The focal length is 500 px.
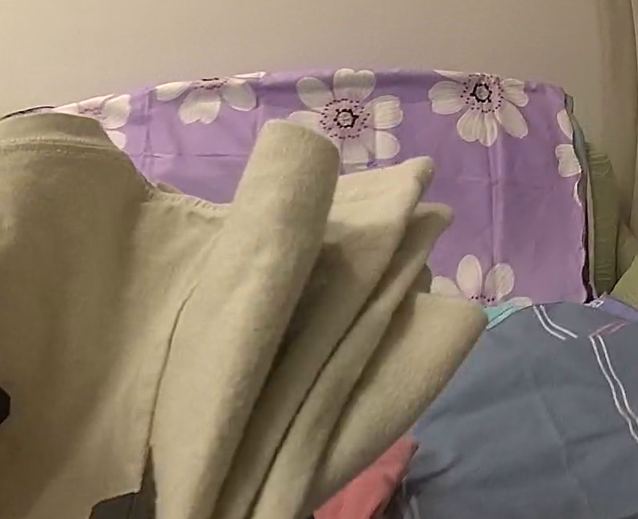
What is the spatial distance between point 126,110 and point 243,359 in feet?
3.651

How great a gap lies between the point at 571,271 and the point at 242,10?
3.128ft

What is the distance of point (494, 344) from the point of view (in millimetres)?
677

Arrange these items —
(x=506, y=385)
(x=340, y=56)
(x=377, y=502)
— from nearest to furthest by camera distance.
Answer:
(x=377, y=502) < (x=506, y=385) < (x=340, y=56)

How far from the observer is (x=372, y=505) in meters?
0.361

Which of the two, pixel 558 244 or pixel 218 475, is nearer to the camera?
pixel 218 475

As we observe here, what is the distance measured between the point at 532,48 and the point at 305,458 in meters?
1.360

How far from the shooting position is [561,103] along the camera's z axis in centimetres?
105.2

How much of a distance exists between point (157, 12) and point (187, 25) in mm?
87

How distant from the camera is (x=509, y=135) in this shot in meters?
1.040

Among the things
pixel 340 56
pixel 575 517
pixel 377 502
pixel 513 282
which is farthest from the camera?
pixel 340 56

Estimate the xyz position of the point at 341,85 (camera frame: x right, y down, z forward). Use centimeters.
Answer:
(6.5, -38.5, 105.7)

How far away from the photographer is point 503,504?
443 millimetres

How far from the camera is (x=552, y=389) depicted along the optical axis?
582 millimetres

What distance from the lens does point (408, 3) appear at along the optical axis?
3.670ft

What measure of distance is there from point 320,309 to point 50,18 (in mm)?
1361

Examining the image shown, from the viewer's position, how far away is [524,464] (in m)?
0.493

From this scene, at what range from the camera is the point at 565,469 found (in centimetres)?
47.5

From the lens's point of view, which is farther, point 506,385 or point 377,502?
point 506,385

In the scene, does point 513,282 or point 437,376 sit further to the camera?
point 513,282

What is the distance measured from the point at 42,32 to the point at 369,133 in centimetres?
88.4

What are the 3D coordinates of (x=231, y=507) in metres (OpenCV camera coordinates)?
(-0.014, 0.044, 0.080)

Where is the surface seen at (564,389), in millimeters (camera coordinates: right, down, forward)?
(328, 151, 576)
